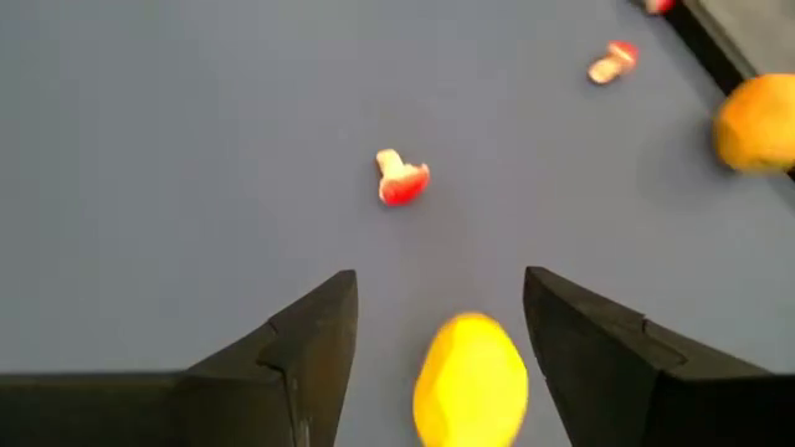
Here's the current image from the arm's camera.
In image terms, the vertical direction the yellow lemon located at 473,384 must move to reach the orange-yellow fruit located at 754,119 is up.
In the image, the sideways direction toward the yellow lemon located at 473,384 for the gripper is right.
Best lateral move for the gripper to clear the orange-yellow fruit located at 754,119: left.
